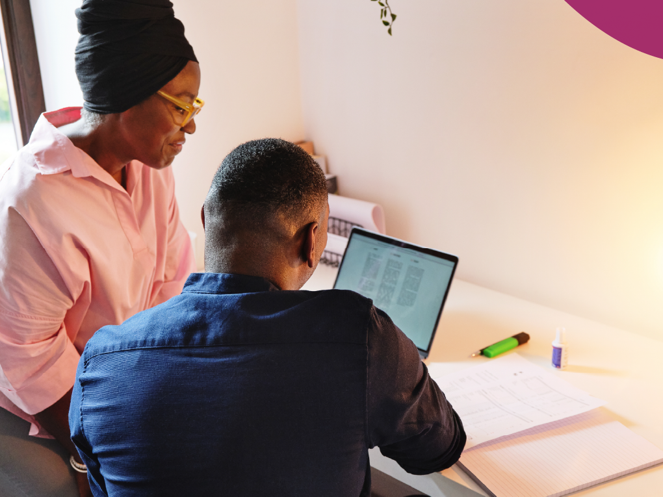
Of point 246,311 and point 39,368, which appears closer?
point 246,311

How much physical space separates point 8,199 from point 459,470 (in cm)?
95

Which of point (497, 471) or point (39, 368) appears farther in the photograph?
point (39, 368)

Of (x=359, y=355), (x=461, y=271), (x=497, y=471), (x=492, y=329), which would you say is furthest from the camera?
(x=461, y=271)

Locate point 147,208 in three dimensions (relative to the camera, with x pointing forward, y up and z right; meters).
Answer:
(1.45, 0.09, -0.42)

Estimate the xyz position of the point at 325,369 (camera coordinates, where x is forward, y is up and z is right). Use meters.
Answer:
(0.78, -0.15, -0.01)

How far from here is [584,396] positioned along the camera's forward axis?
3.97 feet

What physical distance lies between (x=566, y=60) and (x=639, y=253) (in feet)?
1.60

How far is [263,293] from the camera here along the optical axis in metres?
0.81

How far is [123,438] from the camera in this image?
31.8 inches

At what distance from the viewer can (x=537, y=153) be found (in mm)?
1566

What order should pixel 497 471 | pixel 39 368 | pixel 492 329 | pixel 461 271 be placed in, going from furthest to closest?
pixel 461 271, pixel 492 329, pixel 39 368, pixel 497 471

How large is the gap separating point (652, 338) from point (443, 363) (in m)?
0.53

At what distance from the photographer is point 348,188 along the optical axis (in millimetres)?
2124

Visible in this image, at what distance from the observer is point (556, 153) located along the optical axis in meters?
1.53

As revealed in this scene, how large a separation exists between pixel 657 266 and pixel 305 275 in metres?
0.93

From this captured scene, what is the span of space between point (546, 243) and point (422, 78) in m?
0.58

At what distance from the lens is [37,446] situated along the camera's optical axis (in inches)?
49.7

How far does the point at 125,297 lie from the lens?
135cm

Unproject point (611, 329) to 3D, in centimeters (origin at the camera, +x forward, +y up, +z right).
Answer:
(152, -20, 70)

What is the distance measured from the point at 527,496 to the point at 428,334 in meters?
0.51

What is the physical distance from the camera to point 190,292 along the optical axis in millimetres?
868

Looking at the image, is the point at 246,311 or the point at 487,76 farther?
the point at 487,76
